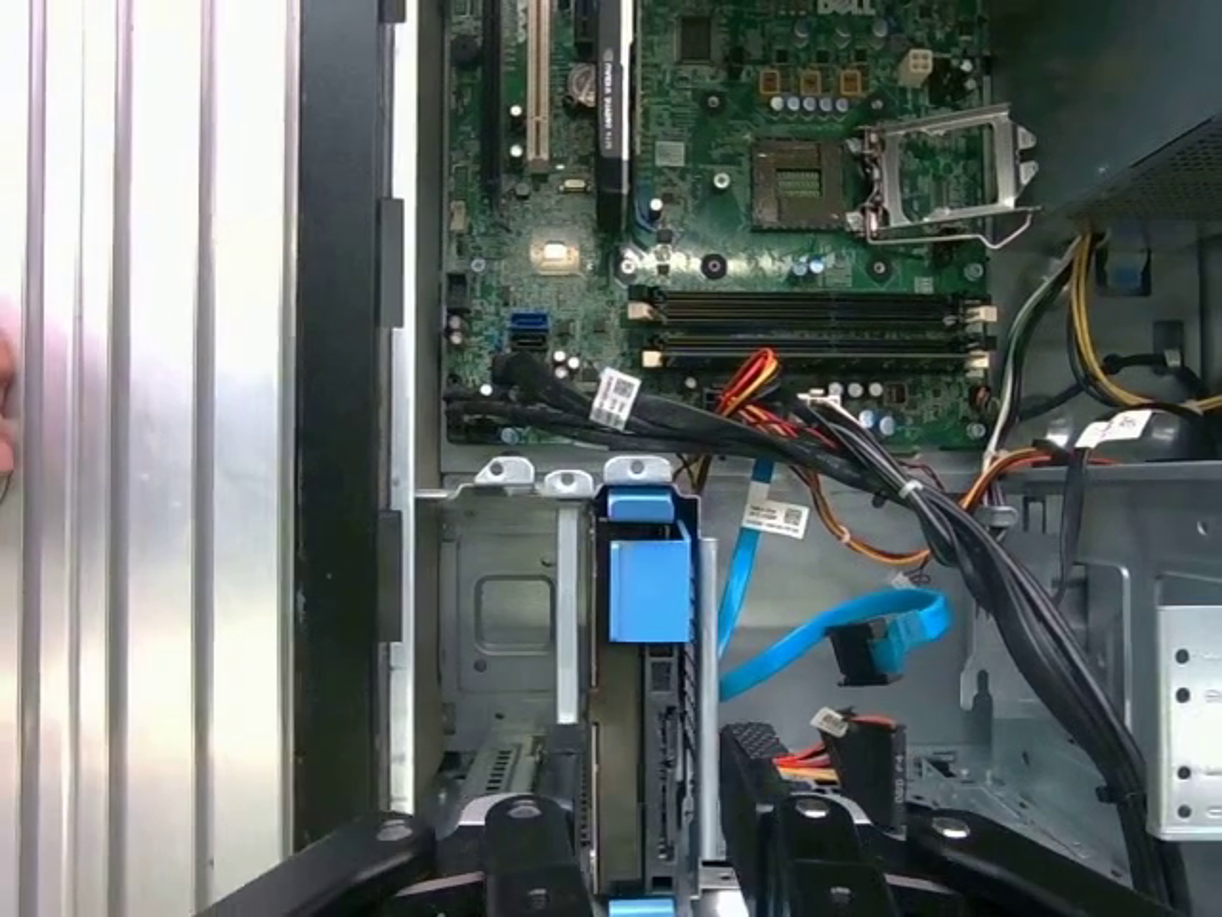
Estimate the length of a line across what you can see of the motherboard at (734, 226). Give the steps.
True span ≈ 22.4 cm
Endpoints: (445, 226), (959, 226)
Span in the image = 959 - 445 = 514 px
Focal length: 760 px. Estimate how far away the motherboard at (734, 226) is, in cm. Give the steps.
Depth = focal length × true span / span in the image = 760 × 22.4 / 514 = 33.1 cm
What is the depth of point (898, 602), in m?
0.226
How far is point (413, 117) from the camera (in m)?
0.186
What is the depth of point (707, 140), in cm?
34.0
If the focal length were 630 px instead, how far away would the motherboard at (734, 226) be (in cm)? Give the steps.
Depth = focal length × true span / span in the image = 630 × 22.4 / 514 = 27.5 cm
